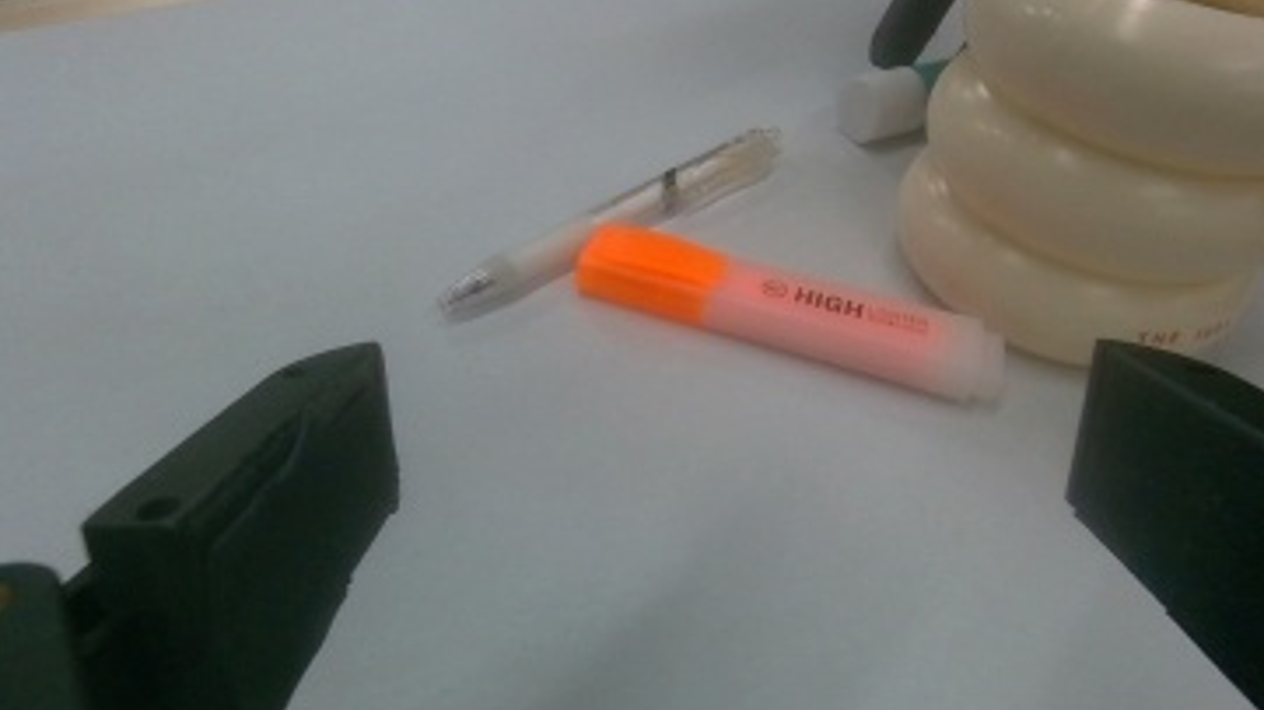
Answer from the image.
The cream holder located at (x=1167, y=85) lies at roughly 6 in from the camera.
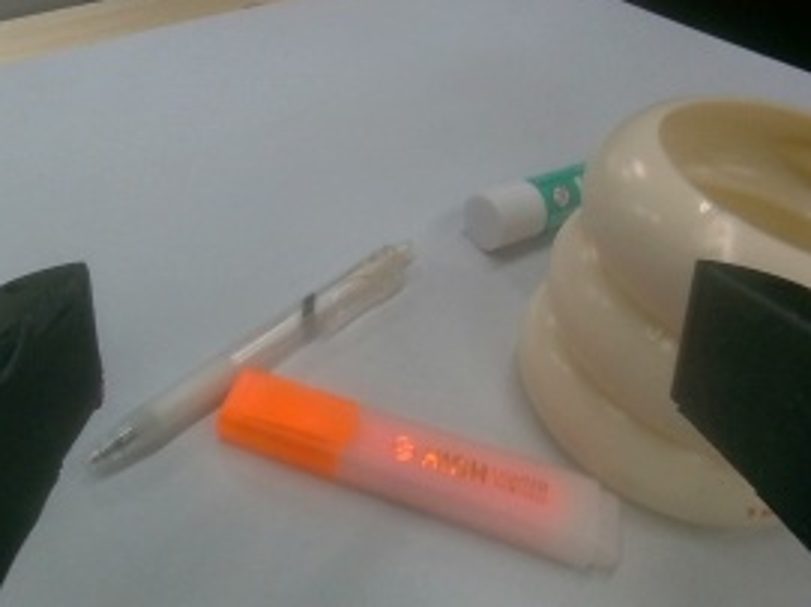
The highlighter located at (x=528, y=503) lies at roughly 7 in from the camera.
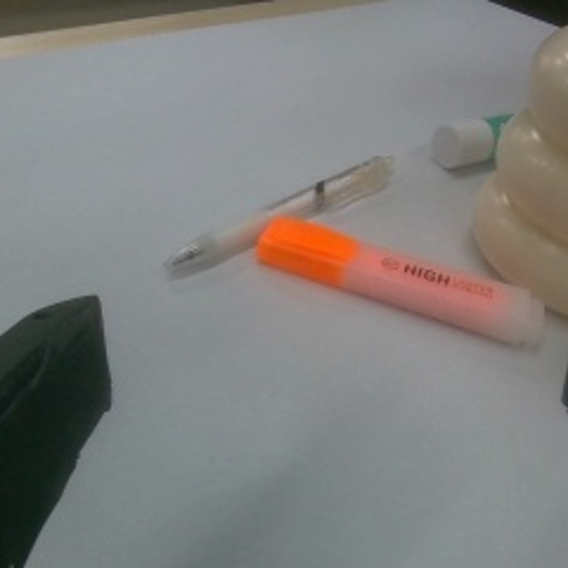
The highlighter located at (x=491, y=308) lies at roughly 8 in from the camera.
